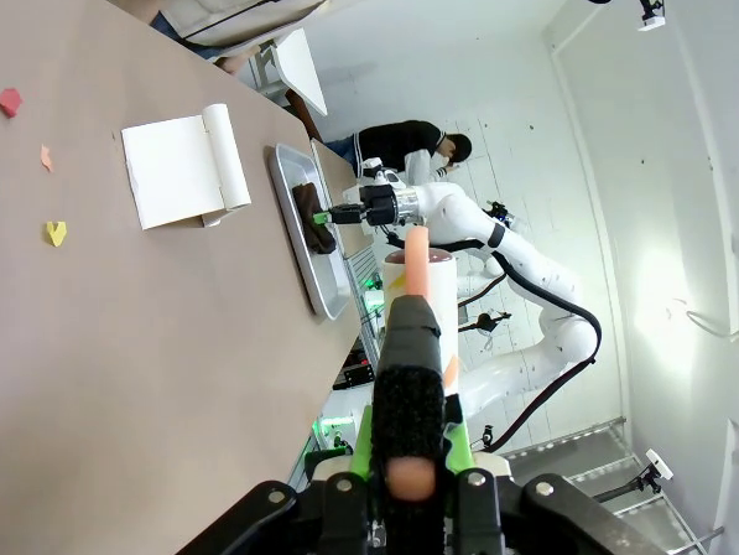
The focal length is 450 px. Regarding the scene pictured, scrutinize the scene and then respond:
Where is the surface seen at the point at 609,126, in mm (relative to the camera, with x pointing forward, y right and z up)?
(2966, 1832, 1160)

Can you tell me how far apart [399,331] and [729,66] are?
2458mm

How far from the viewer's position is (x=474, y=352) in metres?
3.791

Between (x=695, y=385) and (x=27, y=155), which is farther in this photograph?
(x=695, y=385)

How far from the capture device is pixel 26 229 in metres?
0.240

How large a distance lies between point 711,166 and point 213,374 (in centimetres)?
264.3

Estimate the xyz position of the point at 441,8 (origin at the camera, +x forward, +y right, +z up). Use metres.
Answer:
(2.927, 0.531, 2.026)

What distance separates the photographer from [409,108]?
374.8 centimetres

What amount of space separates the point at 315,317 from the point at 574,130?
3565 mm

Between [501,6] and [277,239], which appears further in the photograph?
[501,6]

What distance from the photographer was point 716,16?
143.3 cm

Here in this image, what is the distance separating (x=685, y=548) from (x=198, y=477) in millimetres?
3958

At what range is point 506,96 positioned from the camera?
361.1cm

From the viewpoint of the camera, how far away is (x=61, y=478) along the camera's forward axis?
21.5 cm

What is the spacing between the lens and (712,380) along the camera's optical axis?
230.5 cm

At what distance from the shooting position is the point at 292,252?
819 millimetres

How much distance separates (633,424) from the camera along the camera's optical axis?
3686 millimetres

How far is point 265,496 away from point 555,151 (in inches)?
160.64

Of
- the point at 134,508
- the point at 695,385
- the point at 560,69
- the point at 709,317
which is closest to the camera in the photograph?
the point at 134,508

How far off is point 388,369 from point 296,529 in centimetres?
4.4

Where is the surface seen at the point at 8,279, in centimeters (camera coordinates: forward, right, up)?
(21.7, -22.8, 0.0)

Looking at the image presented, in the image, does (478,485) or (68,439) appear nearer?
(478,485)

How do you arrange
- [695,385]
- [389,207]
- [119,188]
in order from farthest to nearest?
[695,385] > [389,207] > [119,188]
